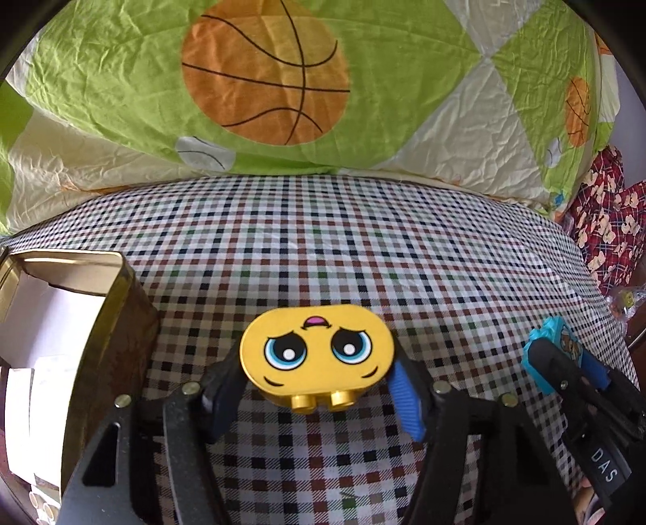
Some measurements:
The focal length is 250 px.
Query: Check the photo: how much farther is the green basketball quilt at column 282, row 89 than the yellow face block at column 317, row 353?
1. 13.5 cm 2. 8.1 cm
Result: 2
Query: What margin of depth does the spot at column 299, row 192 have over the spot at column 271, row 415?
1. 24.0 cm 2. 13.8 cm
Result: 2
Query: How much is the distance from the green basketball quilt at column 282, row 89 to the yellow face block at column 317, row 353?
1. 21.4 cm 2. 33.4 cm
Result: 1
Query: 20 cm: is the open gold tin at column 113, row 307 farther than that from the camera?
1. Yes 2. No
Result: 2
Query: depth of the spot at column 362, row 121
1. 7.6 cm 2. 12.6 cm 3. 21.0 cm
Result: 3
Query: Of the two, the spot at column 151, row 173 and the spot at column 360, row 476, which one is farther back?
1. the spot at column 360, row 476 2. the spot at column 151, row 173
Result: 2
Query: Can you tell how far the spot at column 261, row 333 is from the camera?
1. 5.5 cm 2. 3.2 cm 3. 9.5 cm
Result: 3
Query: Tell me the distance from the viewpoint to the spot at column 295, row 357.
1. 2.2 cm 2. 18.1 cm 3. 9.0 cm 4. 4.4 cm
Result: 3
